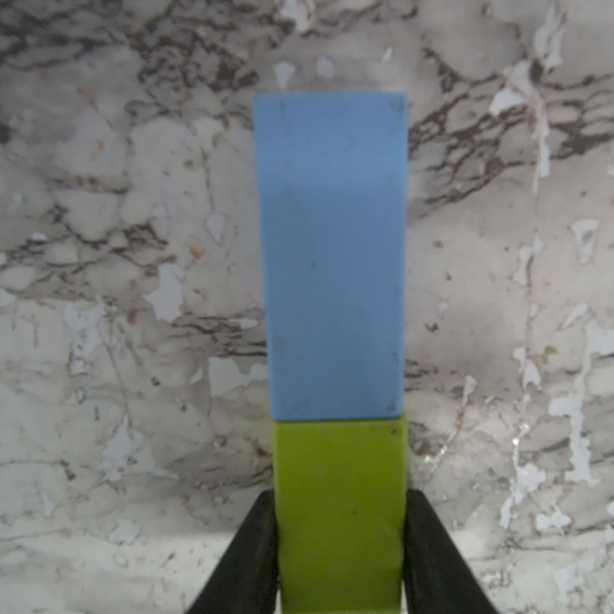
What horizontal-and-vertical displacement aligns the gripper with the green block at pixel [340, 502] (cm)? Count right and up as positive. (0.1, 1.5)
